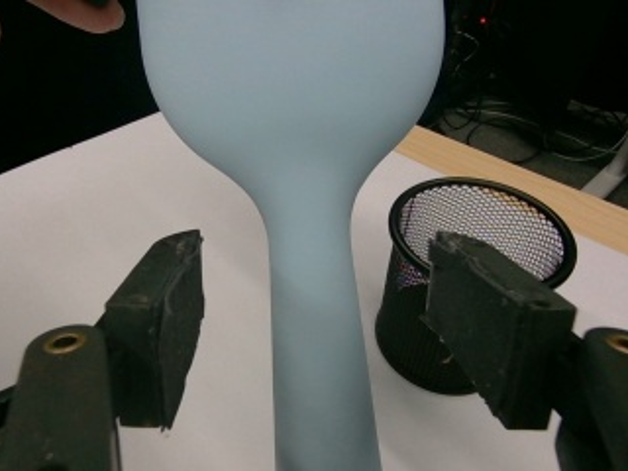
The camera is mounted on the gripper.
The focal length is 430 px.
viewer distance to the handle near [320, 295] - 0.11 metres
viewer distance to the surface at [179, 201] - 0.39 metres
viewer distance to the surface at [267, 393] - 0.26 metres
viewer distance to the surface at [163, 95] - 0.11 metres
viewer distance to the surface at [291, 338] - 0.11 metres
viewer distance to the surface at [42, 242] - 0.35 metres
